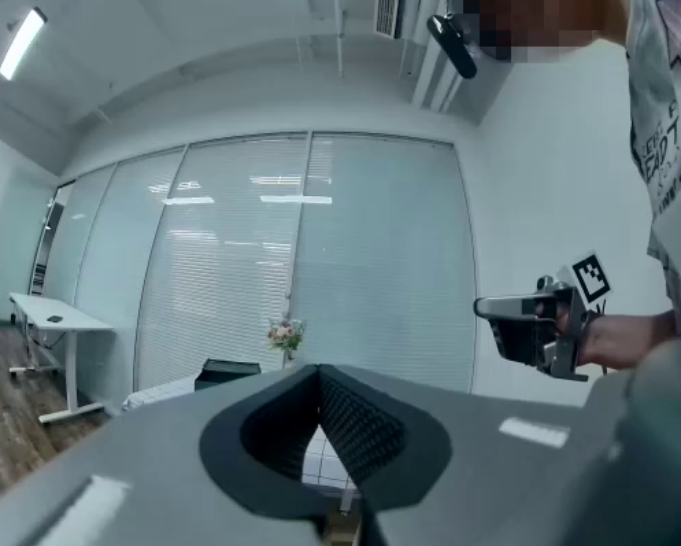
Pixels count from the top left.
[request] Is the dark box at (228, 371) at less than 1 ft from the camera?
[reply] No
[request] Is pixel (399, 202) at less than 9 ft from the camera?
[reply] Yes
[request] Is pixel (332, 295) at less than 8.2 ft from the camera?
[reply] Yes
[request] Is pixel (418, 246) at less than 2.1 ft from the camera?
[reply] No
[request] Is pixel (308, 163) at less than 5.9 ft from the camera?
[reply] Yes
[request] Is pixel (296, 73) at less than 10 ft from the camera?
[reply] Yes
